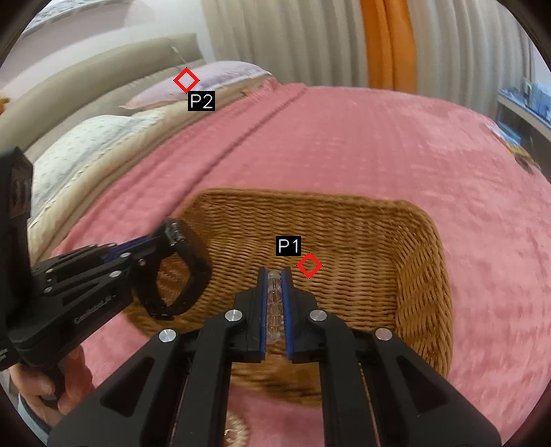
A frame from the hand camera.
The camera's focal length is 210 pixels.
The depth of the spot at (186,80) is 65 centimeters.
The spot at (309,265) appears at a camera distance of 22 centimeters.
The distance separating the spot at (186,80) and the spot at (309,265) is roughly 84 centimeters.
